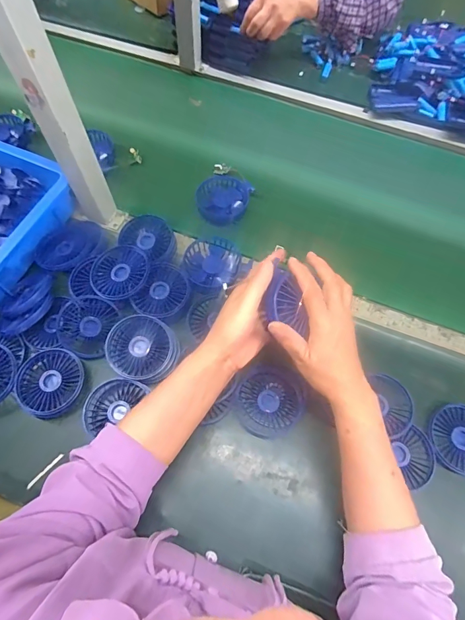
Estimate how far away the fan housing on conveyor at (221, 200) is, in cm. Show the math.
Edge pixels: (196, 192), (253, 192)
Real size ≈ 10.1 cm
Size in the image = 253 − 196 = 57 px
Focal length ≈ 370 px
Distance = focal length × real size ÷ size in the image = 370 × 10.1 ÷ 57 = 65.6 cm
